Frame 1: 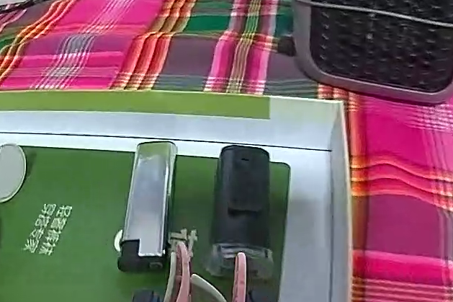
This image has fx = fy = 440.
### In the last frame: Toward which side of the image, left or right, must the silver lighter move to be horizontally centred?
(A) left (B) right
(B)

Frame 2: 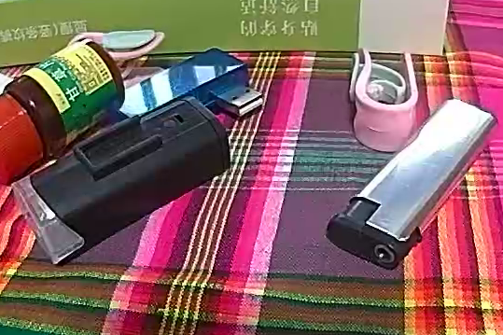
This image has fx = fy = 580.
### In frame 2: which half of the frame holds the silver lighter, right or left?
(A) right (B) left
(A)

